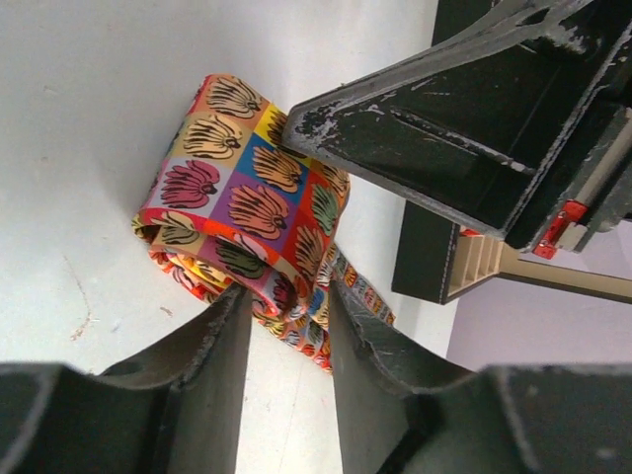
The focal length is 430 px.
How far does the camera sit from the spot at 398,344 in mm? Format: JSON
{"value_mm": 90}

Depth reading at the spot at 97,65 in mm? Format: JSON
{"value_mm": 128}

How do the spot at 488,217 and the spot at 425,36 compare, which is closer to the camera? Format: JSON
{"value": "spot at 488,217"}

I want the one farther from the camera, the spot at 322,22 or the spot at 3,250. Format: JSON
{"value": "spot at 322,22"}

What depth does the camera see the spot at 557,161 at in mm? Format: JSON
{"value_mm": 134}

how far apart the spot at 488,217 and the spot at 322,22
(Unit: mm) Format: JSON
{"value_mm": 146}

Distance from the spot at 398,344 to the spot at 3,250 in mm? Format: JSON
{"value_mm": 110}

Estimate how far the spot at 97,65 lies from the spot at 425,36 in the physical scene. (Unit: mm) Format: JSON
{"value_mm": 291}

